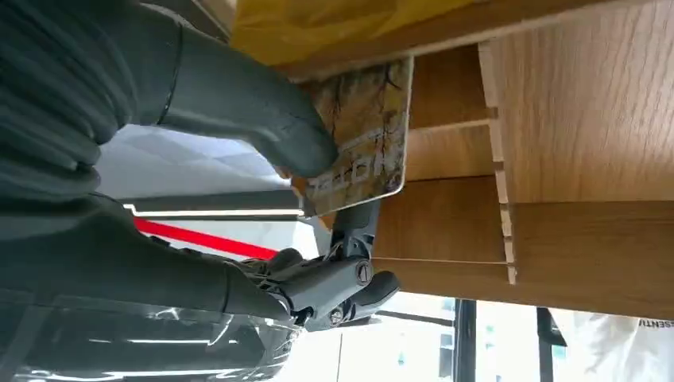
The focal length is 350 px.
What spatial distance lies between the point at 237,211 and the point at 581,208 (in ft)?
12.740

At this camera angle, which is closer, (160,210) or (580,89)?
(580,89)

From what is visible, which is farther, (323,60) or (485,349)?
(485,349)

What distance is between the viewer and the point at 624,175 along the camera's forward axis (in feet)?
0.575

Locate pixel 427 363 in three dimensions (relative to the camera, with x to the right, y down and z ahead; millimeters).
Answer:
(906, 1717, 3459)

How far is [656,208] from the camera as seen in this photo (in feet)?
0.596

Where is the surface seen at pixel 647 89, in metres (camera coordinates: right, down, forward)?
(0.127, -0.043, 0.140)

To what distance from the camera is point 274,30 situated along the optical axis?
13.2 cm

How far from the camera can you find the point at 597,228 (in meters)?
0.191

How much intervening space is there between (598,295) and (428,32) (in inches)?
6.80

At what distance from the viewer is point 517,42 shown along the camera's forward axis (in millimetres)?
139

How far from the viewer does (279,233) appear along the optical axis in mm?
3590

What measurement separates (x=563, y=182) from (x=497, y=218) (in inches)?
1.64

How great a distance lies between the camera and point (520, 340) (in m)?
3.068

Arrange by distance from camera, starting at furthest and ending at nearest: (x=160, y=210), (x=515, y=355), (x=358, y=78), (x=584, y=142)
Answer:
(x=160, y=210) → (x=515, y=355) → (x=584, y=142) → (x=358, y=78)

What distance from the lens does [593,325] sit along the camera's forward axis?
0.792 meters

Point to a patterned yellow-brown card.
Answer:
(362, 136)

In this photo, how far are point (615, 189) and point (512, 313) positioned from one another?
136.67 inches
